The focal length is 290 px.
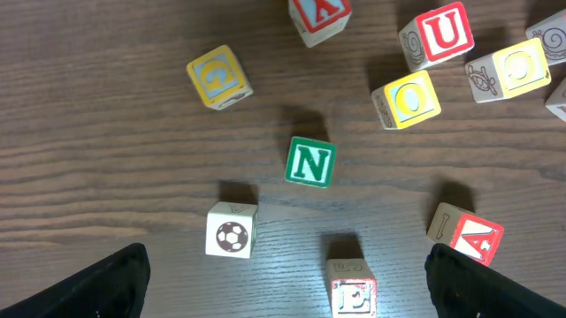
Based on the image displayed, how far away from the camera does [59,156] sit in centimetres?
22.1

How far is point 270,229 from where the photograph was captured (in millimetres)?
221

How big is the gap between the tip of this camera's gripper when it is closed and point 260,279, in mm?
145

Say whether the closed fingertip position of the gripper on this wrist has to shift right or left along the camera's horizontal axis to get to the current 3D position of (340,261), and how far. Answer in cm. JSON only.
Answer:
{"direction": "right", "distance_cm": 4.3}

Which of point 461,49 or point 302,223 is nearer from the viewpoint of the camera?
point 461,49

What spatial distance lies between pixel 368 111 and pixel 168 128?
0.15 metres

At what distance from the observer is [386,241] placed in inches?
8.65

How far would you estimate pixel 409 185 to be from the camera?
0.706 feet

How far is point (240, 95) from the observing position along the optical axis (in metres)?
0.20

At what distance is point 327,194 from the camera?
21.8 centimetres

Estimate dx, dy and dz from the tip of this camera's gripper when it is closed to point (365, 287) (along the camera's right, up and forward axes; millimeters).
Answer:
(55, -52, 97)

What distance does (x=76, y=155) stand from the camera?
0.22 meters

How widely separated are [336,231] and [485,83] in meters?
0.14

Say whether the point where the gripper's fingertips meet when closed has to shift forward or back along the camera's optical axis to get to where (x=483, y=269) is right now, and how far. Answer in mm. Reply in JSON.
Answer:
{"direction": "back", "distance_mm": 22}

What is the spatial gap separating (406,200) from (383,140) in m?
0.05

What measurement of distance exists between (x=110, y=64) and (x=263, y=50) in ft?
0.38

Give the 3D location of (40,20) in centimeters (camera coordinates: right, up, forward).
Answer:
(-18.3, 10.3, 21.2)

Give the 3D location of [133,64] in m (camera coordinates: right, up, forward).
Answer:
(-0.113, 0.071, 0.213)

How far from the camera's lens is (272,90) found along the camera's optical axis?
0.21 metres

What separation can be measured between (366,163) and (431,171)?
49mm

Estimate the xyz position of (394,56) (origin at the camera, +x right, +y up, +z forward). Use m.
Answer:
(0.079, 0.075, 0.207)

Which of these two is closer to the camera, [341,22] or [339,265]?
[341,22]

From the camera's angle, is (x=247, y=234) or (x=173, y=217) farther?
(x=173, y=217)

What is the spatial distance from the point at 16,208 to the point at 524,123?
0.40m

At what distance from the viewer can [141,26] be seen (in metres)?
0.21
